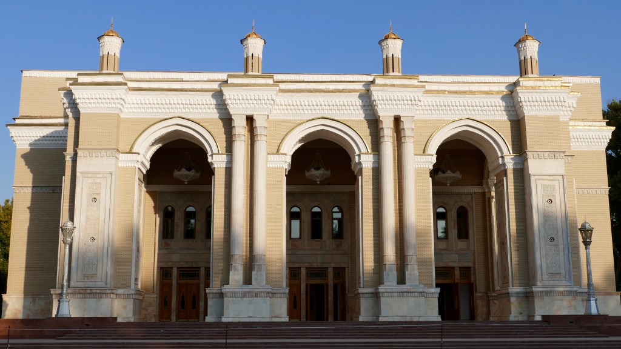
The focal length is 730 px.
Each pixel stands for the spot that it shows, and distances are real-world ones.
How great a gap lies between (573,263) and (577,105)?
8780mm

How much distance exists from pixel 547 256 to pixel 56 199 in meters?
19.8

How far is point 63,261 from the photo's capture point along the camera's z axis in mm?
26531

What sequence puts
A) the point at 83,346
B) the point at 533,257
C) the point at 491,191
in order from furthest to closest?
the point at 491,191 → the point at 533,257 → the point at 83,346

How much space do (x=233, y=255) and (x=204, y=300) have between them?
6494 millimetres

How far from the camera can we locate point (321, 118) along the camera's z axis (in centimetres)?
2786

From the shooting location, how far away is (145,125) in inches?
1084

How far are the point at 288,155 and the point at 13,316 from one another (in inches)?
504

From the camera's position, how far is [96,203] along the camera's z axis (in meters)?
26.2

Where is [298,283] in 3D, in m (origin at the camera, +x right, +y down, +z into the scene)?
(-0.52, 4.83, 32.25)

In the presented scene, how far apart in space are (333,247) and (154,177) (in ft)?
28.0

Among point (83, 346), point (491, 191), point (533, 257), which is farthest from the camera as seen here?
point (491, 191)

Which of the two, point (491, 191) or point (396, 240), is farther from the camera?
point (491, 191)

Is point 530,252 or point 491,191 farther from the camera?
point 491,191

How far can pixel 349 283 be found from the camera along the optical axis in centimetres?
3192

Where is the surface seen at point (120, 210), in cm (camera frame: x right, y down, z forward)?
(-690, 131, 2661)

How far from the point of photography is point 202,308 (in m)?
31.8

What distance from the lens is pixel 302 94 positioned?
2772 cm

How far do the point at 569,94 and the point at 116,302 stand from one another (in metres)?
18.9

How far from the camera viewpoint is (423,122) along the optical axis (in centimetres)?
2811

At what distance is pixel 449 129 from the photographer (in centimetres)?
2816

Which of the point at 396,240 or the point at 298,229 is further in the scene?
the point at 298,229

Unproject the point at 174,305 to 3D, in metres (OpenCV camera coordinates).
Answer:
(-5.90, 5.69, 31.72)
